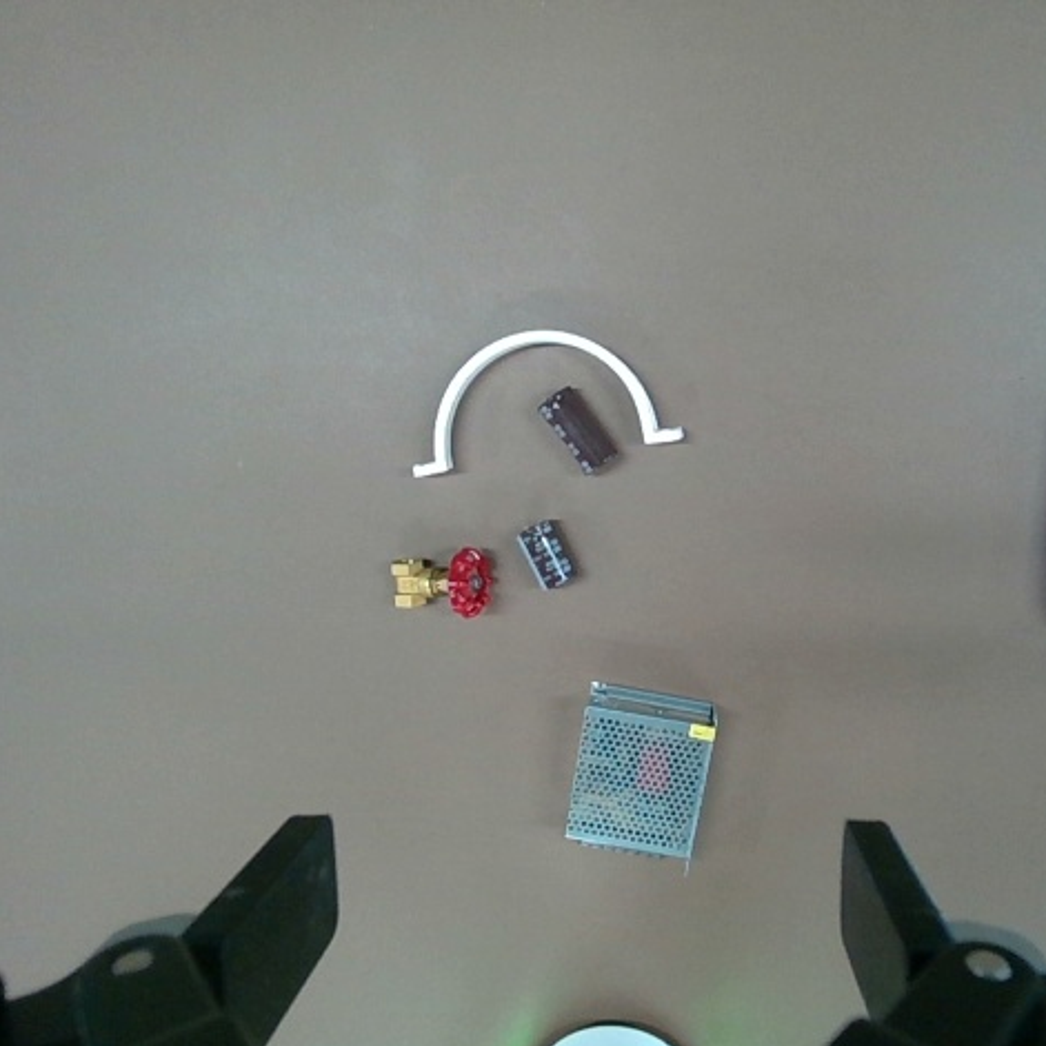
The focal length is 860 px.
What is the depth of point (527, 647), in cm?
67.8
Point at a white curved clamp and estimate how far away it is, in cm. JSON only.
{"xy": [534, 338], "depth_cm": 62.1}
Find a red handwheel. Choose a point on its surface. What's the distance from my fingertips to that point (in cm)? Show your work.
Where the fingertips would meet: pixel (588, 867), depth ≈ 16.4 cm
Red handwheel: pixel (469, 571), depth ≈ 63.4 cm
Ahead = object depth − fingertip depth = 63.4 − 16.4 = 47.0 cm
Right of the fingertips ≈ -11.7 cm
Down from the fingertips ≈ -4.1 cm
Total distance = √(ahead² + right² + down²) = √(47.0² + (-11.7)² + (-4.1)²) = 48.6 cm
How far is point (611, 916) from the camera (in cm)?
71.2
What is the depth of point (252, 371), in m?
0.650
